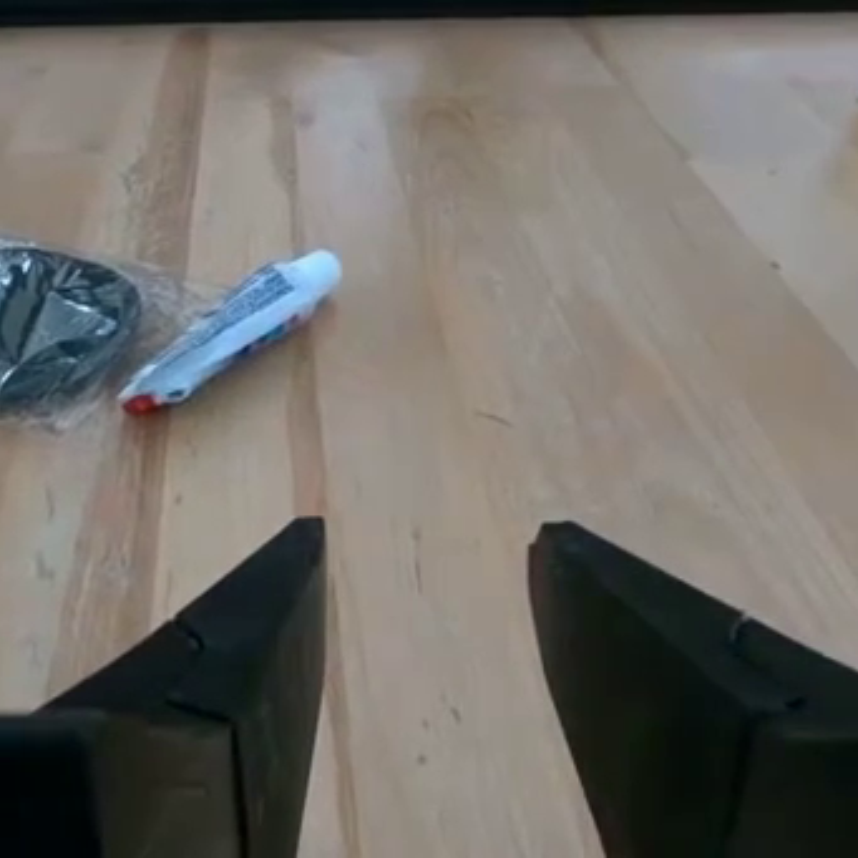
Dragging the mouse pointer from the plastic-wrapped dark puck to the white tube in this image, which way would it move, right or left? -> Right.
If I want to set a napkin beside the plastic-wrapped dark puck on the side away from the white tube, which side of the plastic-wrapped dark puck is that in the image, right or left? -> Left.
